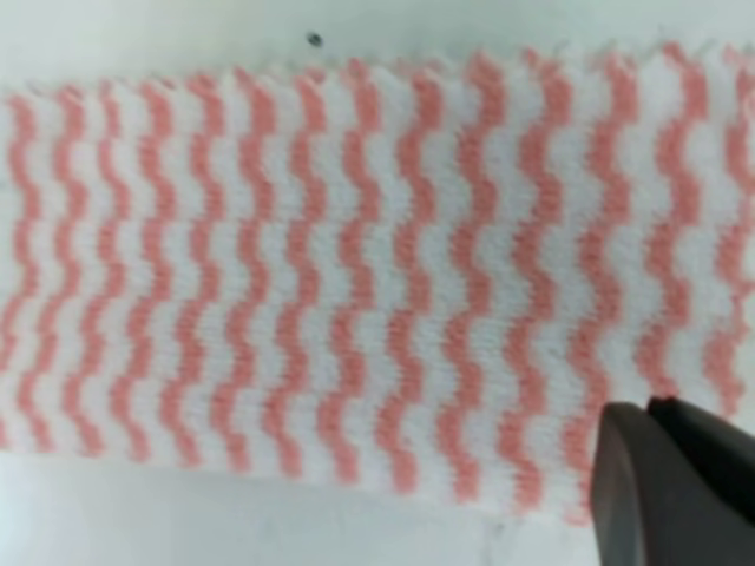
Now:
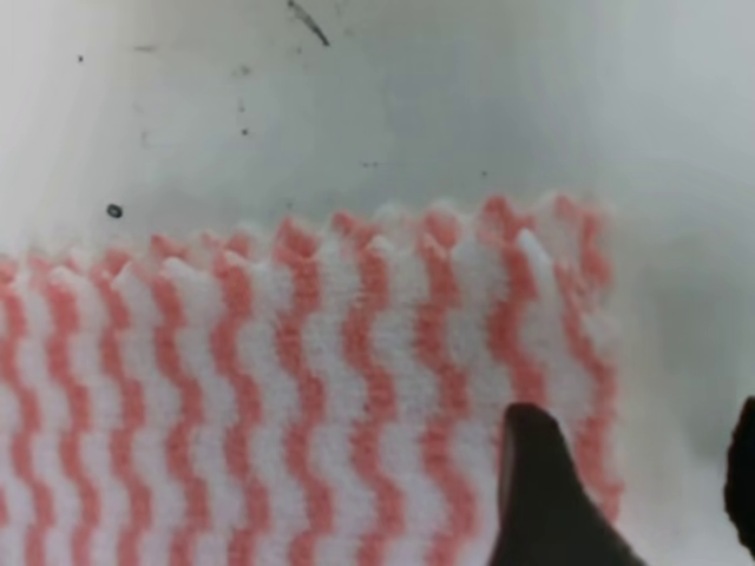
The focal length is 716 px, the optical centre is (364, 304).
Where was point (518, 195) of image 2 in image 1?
[692, 40]
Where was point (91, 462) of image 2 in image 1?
[267, 247]
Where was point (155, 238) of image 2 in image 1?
[352, 61]
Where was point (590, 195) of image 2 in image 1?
[753, 44]
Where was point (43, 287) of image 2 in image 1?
[246, 91]
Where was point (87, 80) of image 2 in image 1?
out of view
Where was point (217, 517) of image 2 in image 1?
[379, 302]
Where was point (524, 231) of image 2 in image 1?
[696, 66]
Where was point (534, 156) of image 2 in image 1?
[709, 10]
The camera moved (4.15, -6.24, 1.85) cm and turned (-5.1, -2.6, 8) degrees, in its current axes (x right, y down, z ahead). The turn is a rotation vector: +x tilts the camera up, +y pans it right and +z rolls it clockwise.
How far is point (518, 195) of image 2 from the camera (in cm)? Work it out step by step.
In image 1: (692, 40)
Lens distortion: small
Corrected for the turn = (692, 40) rotated by (5.1, 2.6, -8) degrees = (699, -91)
Shift in y = -91 - 195 = -286 px
Pixels from centre = -91 - 304 = -395 px
Depth = (focal length * move down - pixels from centre * move ahead) / shift = (716 * (-6.24) - (-395) * 1.85) / (-286) = (-4467.84 - (-730.75)) / (-286) = -3737.09 / (-286) = 13.1 cm
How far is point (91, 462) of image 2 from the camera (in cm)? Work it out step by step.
In image 1: (267, 247)
Lens distortion: small
Corrected for the turn = (267, 247) rotated by (5.1, 2.6, -8) degrees = (288, 195)
Shift in y = 195 - 462 = -267 px
Pixels from centre = 195 - 304 = -109 px
Depth = (focal length * move down - pixels from centre * move ahead) / shift = (716 * (-6.24) - (-109) * 1.85) / (-267) = (-4467.84 - (-201.65)) / (-267) = -4266.19 / (-267) = 16.0 cm
